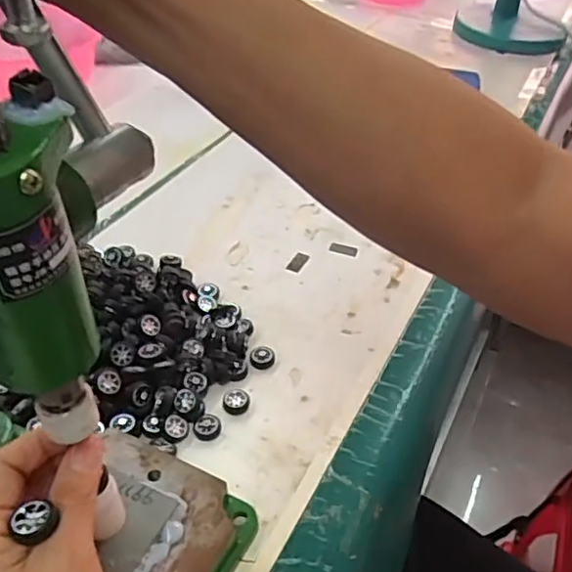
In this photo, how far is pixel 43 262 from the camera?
0.221 meters

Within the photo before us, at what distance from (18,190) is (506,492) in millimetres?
1391

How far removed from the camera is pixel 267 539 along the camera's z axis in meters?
0.392

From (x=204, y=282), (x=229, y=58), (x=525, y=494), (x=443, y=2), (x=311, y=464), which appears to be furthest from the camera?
(x=525, y=494)

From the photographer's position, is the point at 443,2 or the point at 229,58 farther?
the point at 443,2

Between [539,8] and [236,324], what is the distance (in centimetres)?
97.5

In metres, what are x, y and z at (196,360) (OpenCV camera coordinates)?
(-0.068, 0.057, 0.477)

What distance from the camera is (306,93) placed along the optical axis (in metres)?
0.273

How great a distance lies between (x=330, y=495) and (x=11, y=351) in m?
0.251

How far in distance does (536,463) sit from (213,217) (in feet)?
3.462

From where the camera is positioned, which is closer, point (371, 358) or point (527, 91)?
point (371, 358)

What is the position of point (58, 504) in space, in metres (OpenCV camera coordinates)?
(-0.103, 0.099, 0.285)

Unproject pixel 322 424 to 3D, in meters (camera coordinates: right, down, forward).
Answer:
(0.027, 0.104, 0.459)

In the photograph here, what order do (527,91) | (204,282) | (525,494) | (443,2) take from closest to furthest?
1. (204,282)
2. (527,91)
3. (443,2)
4. (525,494)

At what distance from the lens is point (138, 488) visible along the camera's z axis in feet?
1.224

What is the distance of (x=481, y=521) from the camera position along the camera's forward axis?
1.348 metres

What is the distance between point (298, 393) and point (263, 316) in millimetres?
81

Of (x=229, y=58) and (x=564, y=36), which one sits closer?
(x=229, y=58)

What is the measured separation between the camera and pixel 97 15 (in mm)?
271

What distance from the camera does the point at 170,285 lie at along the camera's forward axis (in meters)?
0.537

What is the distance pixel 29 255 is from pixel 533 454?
1373 millimetres

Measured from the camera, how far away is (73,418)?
286 millimetres

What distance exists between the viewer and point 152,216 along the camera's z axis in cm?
66.4
